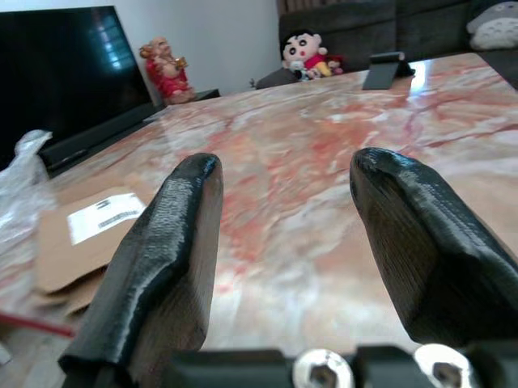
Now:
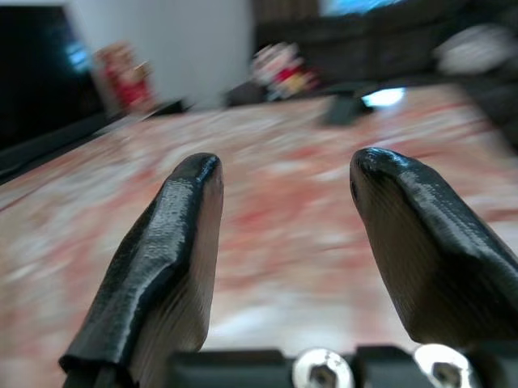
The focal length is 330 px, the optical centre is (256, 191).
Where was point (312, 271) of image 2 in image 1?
hidden
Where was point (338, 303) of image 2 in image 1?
hidden
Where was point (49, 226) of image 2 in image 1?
[161, 168]
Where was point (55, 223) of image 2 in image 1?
[164, 166]
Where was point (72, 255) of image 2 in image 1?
hidden
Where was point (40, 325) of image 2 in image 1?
hidden
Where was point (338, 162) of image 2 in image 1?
[386, 110]
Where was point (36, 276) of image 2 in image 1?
hidden
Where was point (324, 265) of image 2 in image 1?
hidden
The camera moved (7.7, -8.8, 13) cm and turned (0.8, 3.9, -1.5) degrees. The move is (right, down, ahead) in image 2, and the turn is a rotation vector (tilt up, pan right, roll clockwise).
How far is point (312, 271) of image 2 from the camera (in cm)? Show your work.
In image 1: hidden, so can't triangulate
Estimated depth: about 27.9 cm
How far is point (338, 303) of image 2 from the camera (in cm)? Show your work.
In image 1: hidden, so can't triangulate
Estimated depth: about 24.3 cm
